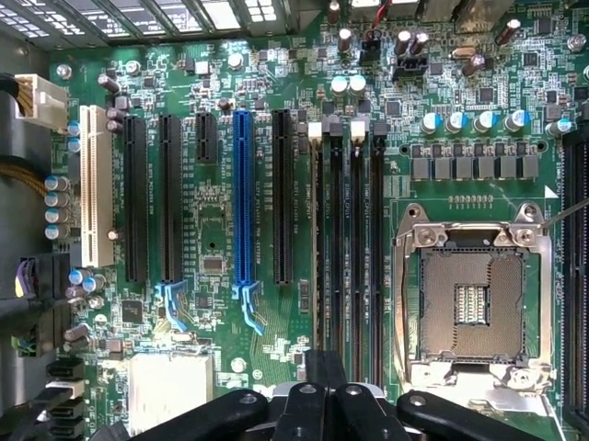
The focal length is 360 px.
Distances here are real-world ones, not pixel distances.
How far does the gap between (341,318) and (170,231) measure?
0.10 m

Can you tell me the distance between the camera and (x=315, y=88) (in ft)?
0.63

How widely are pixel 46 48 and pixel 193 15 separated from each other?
0.319 feet

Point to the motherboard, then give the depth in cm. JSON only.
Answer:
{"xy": [211, 229], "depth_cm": 19.9}

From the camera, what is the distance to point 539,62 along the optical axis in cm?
17.8

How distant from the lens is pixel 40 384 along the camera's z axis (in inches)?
8.00

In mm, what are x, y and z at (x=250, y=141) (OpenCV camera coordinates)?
(-22, -43, 189)

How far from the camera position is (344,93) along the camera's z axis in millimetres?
185

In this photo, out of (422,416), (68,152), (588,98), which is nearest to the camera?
(422,416)

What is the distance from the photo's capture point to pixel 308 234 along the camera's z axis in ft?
0.63

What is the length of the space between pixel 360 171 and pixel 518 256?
9.0cm

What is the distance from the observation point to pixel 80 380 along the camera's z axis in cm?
20.6

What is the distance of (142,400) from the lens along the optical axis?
195 mm

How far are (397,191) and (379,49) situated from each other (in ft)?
0.23

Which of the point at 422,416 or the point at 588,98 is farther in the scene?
the point at 588,98

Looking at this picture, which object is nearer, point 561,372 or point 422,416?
point 422,416

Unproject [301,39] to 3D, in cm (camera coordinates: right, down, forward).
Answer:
(0.4, -9.9, 19.2)

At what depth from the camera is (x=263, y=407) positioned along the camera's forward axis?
90mm
